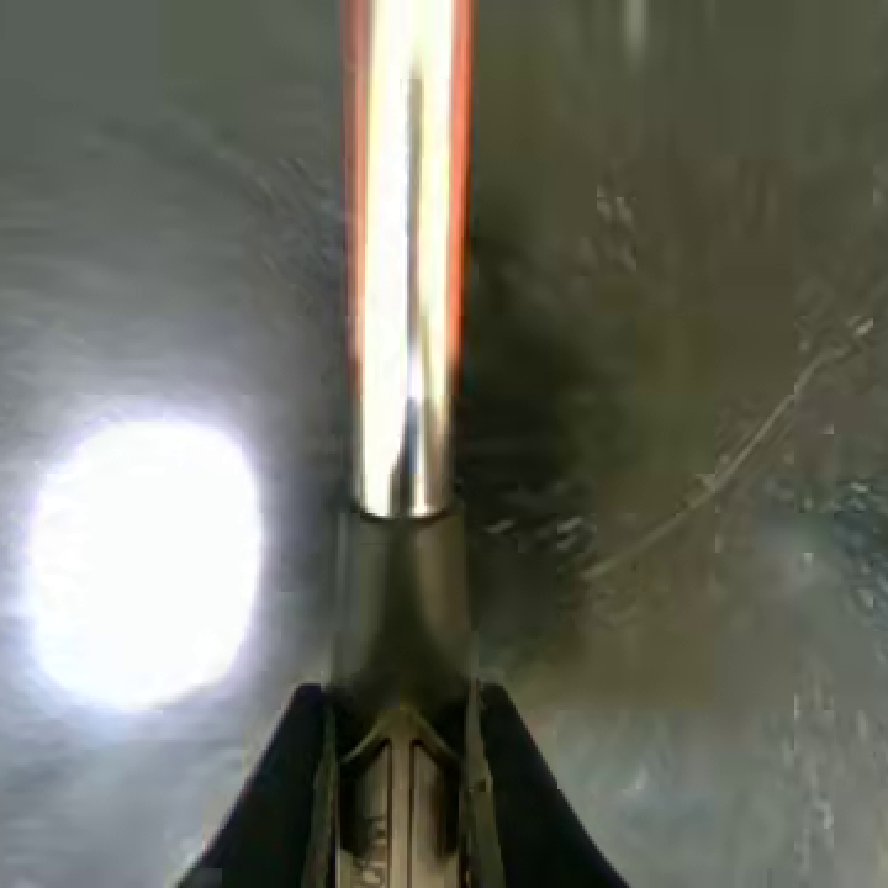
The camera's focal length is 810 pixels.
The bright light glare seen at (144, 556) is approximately 34 millimeters in width.
